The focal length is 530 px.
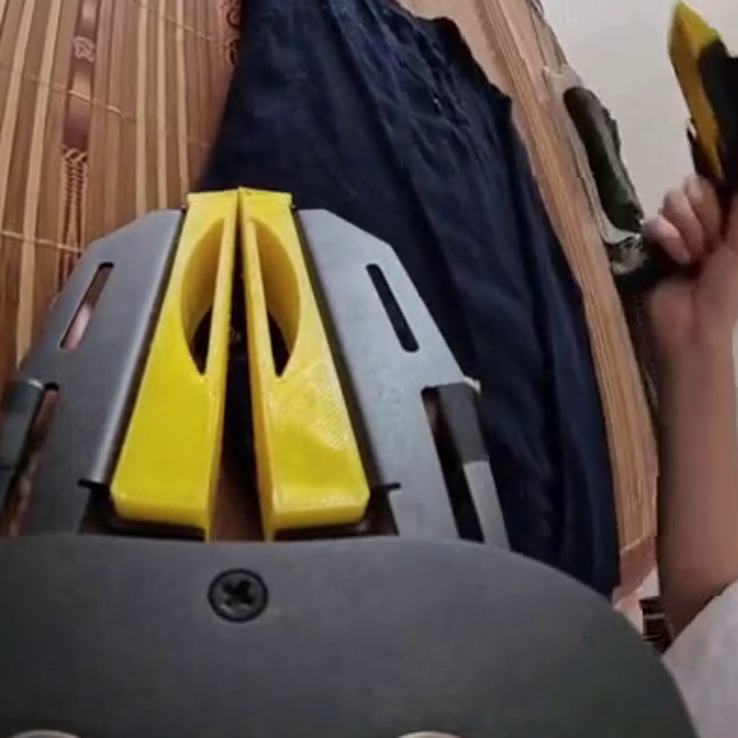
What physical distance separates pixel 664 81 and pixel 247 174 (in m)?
4.02

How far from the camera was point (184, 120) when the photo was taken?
0.22 metres

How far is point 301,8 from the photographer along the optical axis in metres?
0.31

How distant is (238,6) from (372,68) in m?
0.16

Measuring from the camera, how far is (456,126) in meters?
0.56

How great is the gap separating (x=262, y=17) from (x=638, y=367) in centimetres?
97.1

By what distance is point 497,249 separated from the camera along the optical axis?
57.1 cm

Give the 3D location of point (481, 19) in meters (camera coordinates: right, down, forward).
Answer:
(0.240, -0.612, 0.828)

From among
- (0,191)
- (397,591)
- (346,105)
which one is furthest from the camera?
(346,105)

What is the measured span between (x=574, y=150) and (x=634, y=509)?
707mm

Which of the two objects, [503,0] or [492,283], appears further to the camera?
[503,0]

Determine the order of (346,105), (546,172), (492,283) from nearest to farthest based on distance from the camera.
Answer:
(346,105) → (492,283) → (546,172)

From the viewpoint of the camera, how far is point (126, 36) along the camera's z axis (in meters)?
0.20

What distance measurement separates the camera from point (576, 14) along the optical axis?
333.1 centimetres

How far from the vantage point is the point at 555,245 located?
0.75m

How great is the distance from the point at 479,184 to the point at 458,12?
38.2cm

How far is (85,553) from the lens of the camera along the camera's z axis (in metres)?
0.05

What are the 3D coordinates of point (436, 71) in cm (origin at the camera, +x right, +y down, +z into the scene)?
(9.1, -32.8, 54.1)

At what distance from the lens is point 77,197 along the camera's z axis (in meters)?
0.17

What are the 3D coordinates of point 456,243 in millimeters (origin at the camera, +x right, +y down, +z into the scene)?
(80, -107, 464)

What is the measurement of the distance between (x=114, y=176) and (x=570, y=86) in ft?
3.73

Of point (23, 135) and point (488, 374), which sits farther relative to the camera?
point (488, 374)
